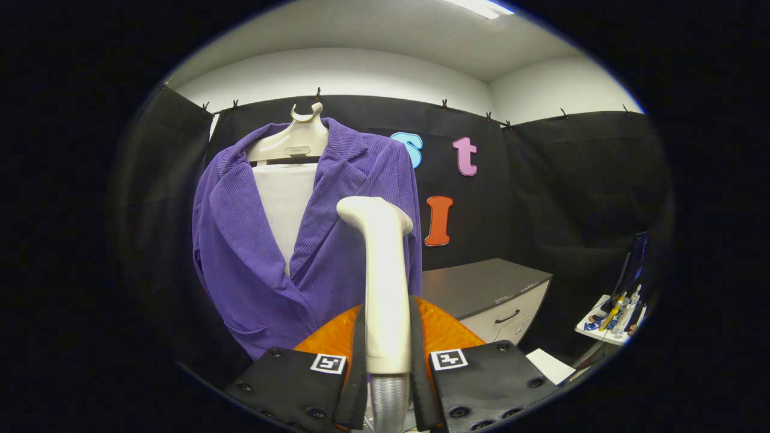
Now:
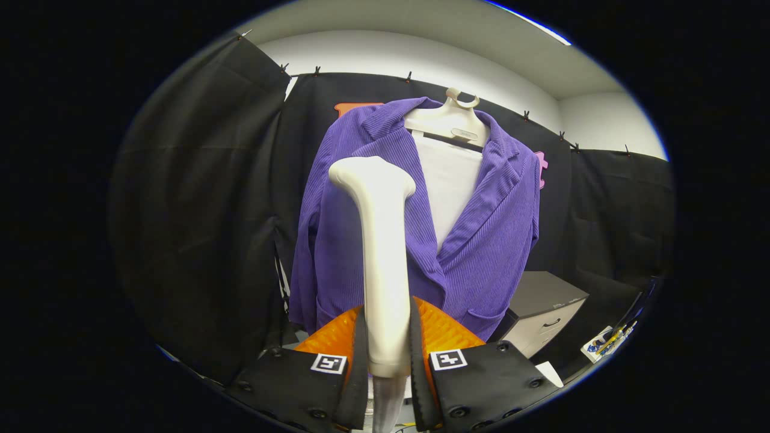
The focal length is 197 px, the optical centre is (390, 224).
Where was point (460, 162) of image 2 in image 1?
[296, 179]
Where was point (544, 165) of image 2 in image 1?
[472, 150]
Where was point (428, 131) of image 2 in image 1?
[270, 158]
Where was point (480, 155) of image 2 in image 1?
[316, 166]
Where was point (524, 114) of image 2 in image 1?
[443, 103]
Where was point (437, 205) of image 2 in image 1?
[278, 227]
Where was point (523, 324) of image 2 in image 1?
hidden
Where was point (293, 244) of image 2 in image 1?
hidden
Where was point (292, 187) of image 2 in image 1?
hidden
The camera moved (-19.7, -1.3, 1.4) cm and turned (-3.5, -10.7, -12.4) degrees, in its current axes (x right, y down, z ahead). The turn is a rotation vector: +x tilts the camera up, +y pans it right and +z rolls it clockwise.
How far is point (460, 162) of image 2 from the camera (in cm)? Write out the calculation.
Match in image 1: (296, 179)
Lens distortion: too large to triangulate
Depth by eye ≈ 30.2 cm
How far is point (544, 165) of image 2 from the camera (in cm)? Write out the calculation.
Match in image 1: (472, 150)
Lens distortion: too large to triangulate
Depth by eye ≈ 103.5 cm
